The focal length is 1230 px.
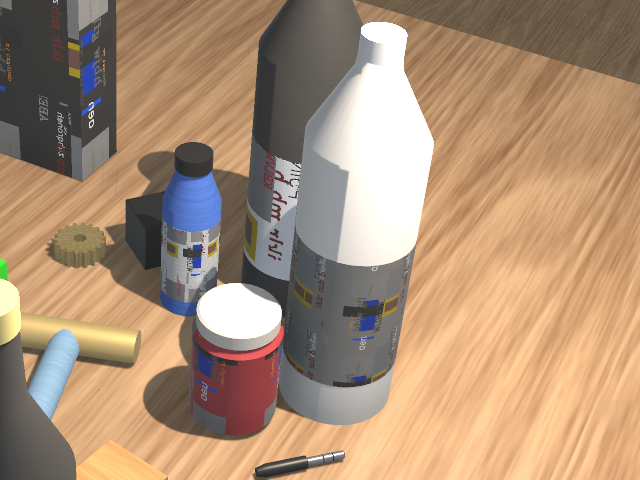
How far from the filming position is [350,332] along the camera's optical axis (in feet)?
2.888

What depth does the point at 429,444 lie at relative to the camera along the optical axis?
930 mm

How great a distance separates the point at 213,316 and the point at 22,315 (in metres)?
0.183

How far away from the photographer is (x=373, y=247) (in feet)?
2.740

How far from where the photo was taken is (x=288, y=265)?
0.998m

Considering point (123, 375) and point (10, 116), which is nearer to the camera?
point (123, 375)

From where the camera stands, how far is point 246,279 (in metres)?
1.038

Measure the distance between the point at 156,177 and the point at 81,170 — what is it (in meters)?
0.072

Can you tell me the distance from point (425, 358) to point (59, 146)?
0.403m

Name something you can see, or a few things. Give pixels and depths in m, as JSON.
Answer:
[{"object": "bottle", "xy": [190, 230], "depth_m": 0.967}]

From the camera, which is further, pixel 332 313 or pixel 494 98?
pixel 494 98

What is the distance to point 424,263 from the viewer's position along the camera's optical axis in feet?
3.640

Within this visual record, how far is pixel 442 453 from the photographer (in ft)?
3.030

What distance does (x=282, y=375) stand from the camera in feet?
3.113

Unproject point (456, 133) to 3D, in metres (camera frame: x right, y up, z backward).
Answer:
(0.144, 0.112, -1.295)

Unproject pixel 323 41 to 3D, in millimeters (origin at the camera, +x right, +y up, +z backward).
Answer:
(3, 144, -888)

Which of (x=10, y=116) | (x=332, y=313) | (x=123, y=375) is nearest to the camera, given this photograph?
(x=332, y=313)

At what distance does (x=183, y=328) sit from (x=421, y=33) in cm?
61.0
